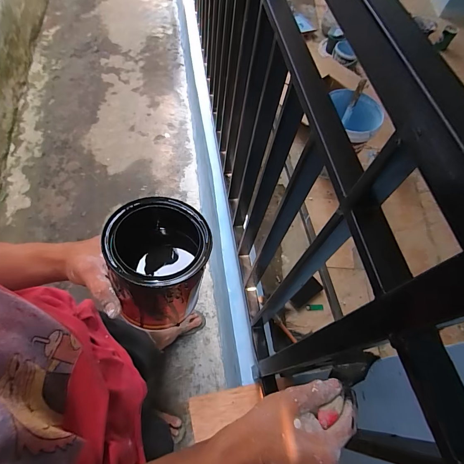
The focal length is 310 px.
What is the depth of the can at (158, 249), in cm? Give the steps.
Edge pixels: (156, 196), (156, 330)
True size ~ 15.3 cm
Size in the image = 330 - 196 = 134 px
Depth = focal length * true size / size in the image = 310 * 15.3 / 134 = 35.4 cm
